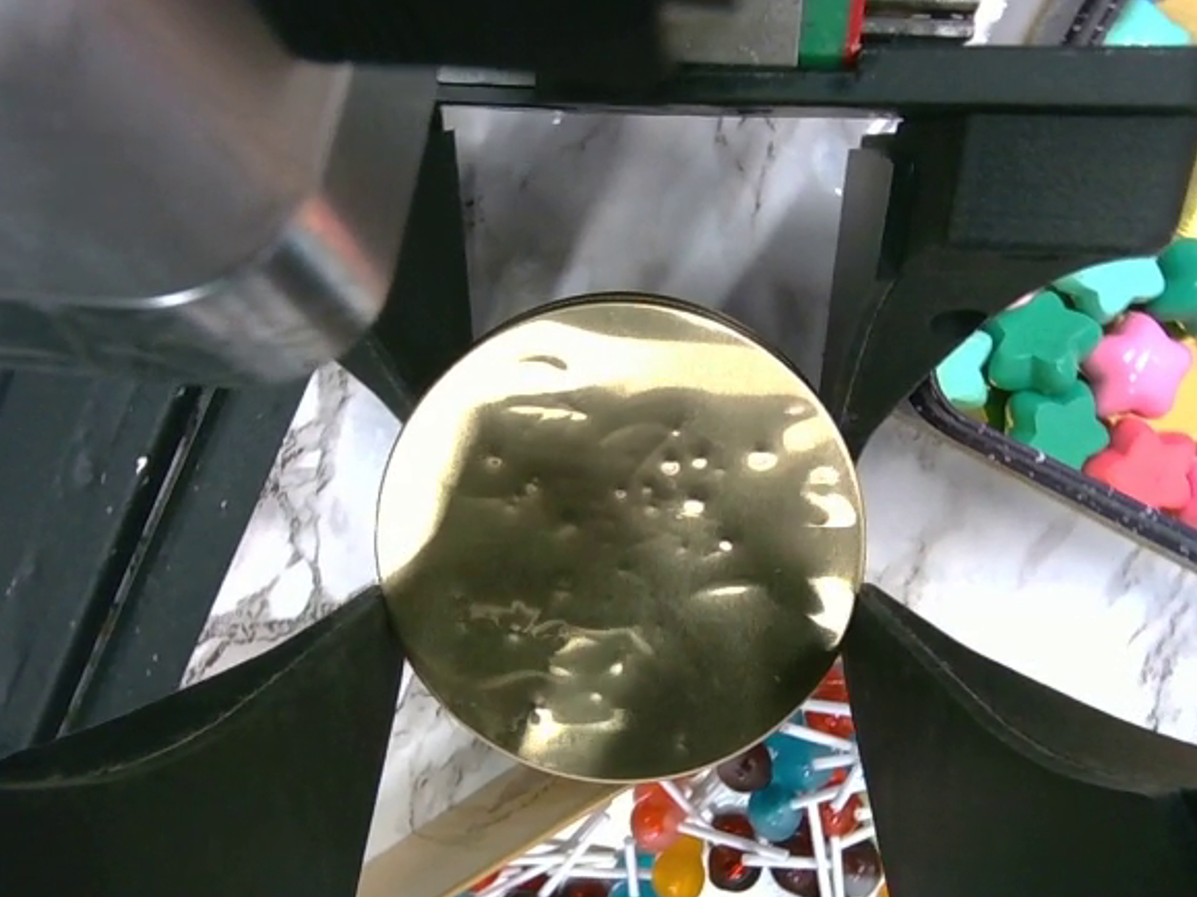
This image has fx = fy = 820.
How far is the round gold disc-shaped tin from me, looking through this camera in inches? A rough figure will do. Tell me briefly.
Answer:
Approximately 5 inches.
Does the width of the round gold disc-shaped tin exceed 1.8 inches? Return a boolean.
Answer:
true
